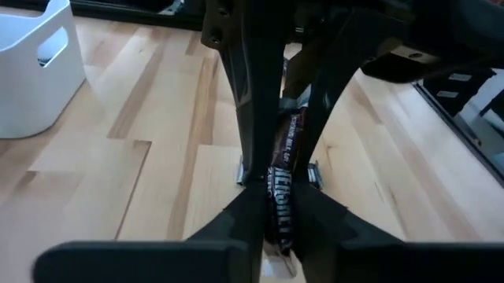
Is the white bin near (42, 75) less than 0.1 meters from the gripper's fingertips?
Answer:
nope
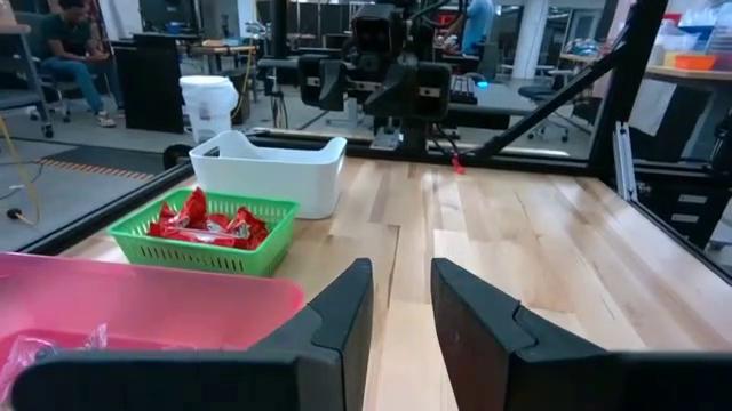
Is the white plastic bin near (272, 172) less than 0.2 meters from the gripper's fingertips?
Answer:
nope
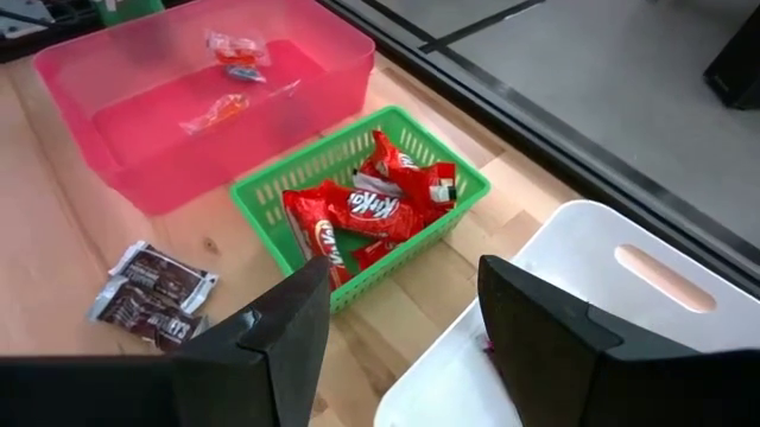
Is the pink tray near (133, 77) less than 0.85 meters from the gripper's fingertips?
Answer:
yep
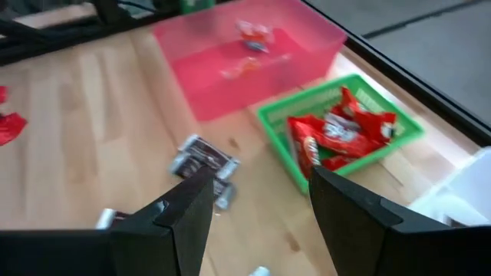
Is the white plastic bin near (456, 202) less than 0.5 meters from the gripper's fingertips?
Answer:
yep
